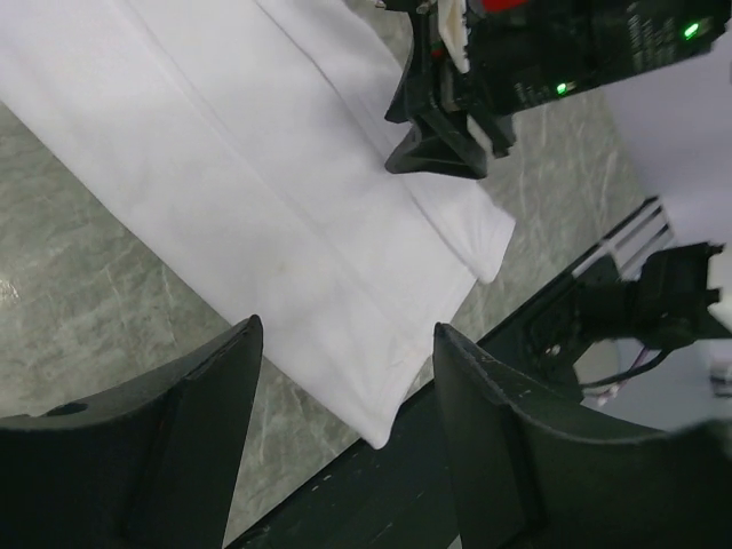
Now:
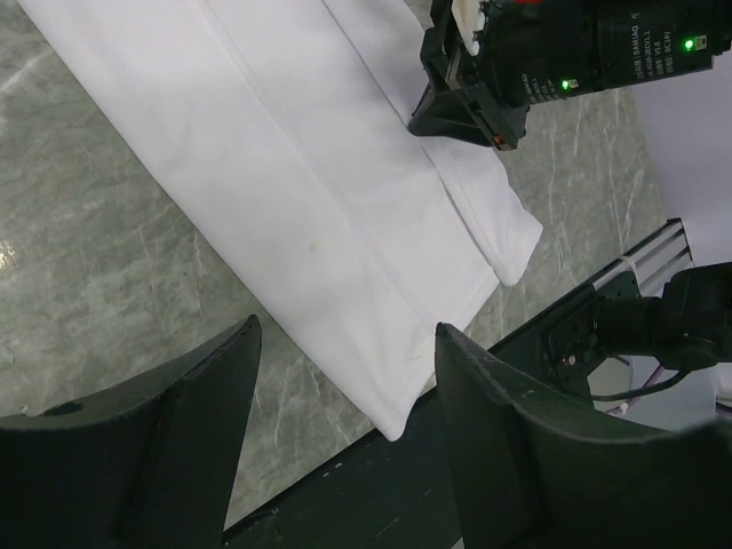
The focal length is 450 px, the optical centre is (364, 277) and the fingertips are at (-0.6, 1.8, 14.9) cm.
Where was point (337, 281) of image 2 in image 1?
[310, 299]
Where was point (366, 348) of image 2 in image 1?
[345, 360]
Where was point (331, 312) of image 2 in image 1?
[306, 329]
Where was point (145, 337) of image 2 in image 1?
[122, 374]
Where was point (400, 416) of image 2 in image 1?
[385, 424]
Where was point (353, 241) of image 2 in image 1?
[323, 258]
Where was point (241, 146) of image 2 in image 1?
[201, 176]
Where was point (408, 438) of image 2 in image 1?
[395, 444]
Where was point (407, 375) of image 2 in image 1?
[389, 383]
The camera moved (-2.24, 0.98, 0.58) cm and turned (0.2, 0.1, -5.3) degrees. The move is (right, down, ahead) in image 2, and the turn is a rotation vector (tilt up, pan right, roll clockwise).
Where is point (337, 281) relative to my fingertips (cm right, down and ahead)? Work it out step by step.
Match in image 1: (310, 299)
Lens distortion: small
Corrected for the turn = (310, 299) rotated by (-0.2, -0.1, 5.3) degrees = (307, 295)
Shift in x = 307 - 337 = -30 px
Pixels from centre = 307 - 364 = -57 px
Depth = (focal length * move right - pixels from centre * move ahead) / shift = (450 * (-2.24) - (-57) * 0.58) / (-30) = (-1008 - (-33.06)) / (-30) = -974.94 / (-30) = 32.5 cm
Right of the camera = (x - centre x) * depth / focal length = (337 - 364) * 32.5 / 450 = -1.9 cm
Down from the camera = (y - centre y) * depth / focal length = (281 - 277) * 32.5 / 450 = 0.3 cm
Offset = (right, down, depth) - fingertips = (-1.9, 0.3, 32.5) - (-0.6, 1.8, 14.9) = (-1.3, -1.5, 17.6) cm
Would the fingertips close on that exact spot? no
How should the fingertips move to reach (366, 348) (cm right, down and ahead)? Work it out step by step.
Match in image 1: (345, 360)
Lens distortion: small
Corrected for the turn = (345, 360) rotated by (-0.2, -0.1, 5.3) degrees = (337, 359)
Shift in x = 337 - 366 = -29 px
Pixels from centre = 337 - 364 = -27 px
Depth = (focal length * move right - pixels from centre * move ahead) / shift = (450 * (-2.24) - (-27) * 0.58) / (-29) = (-1008 - (-15.66)) / (-29) = -992.34 / (-29) = 34.2 cm
Right of the camera = (x - centre x) * depth / focal length = (366 - 364) * 34.2 / 450 = 0.2 cm
Down from the camera = (y - centre y) * depth / focal length = (348 - 277) * 34.2 / 450 = 5.4 cm
Offset = (right, down, depth) - fingertips = (0.2, 5.4, 34.2) - (-0.6, 1.8, 14.9) = (0.8, 3.6, 19.3) cm
Would the fingertips close on that exact spot? no
